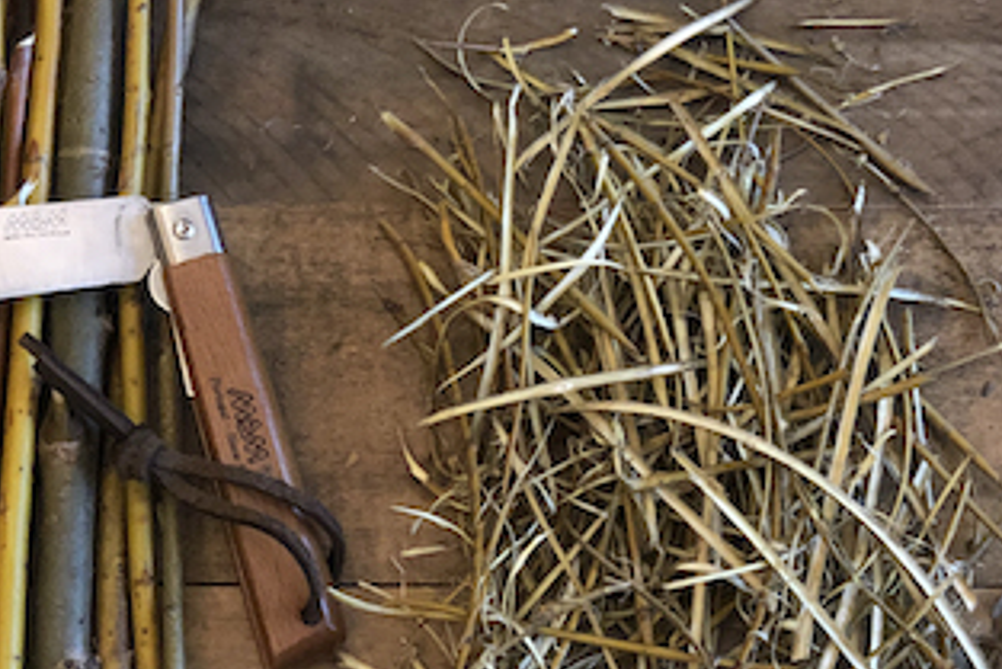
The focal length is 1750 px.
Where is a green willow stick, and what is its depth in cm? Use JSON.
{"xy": [17, 424], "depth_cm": 39.7}
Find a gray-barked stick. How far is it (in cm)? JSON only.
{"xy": [68, 481], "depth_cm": 39.8}
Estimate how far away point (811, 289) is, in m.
0.403
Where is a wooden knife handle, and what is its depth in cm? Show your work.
Location: (241, 430)
Opposite edges: (180, 203), (302, 664)
Span in the image = sqrt((302 - 180)^2 + (664 - 203)^2) = 477 px
True span ≈ 10.8 cm
Distance from the camera = focal length * true span / span in the image = 1750 * 10.8 / 477 = 39.6 cm
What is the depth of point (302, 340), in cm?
41.6
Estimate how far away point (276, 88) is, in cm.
42.2
